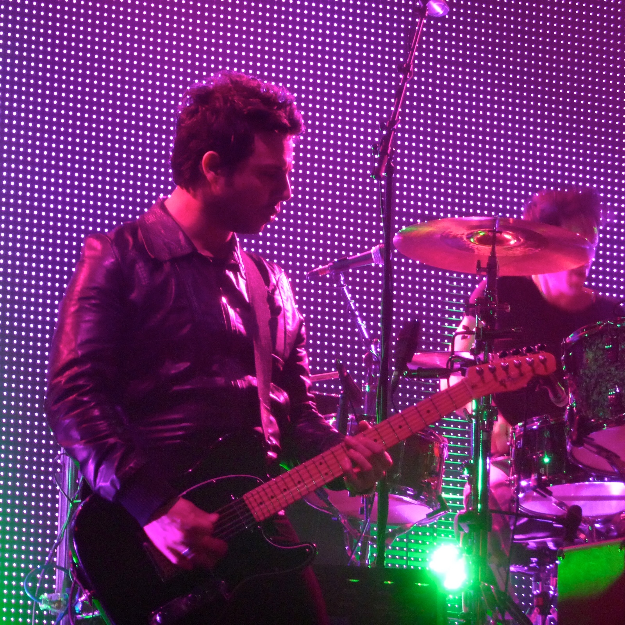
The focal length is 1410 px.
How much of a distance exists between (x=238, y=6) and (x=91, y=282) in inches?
304

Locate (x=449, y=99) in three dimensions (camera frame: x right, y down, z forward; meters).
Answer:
(1.18, -1.84, 12.14)

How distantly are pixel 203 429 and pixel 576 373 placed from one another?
363 cm

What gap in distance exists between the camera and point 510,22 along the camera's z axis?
12406 mm

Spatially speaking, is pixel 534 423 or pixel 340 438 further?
pixel 534 423

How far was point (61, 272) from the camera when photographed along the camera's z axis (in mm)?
10812

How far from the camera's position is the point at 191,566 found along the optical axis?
3.59 metres

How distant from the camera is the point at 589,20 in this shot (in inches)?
504

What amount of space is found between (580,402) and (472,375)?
8.44ft

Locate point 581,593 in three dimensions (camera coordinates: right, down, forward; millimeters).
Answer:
(1192, 1248, 6254)

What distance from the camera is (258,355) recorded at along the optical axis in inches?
181

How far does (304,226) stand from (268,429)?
711cm

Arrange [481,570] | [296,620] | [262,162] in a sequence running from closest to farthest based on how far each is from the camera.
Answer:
[296,620], [262,162], [481,570]

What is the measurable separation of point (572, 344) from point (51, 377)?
4043mm

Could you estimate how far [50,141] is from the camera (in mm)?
10906

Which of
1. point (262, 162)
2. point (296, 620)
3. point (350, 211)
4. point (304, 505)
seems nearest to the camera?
point (296, 620)

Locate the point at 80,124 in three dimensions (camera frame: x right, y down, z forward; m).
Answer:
(-1.81, -1.47, 10.98)

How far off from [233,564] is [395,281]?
811cm

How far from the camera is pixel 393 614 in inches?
199

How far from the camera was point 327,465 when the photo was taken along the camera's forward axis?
14.0 feet

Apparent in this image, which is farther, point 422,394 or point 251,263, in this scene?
point 422,394

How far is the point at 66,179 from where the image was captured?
1089 cm

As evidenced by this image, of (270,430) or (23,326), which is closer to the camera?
(270,430)
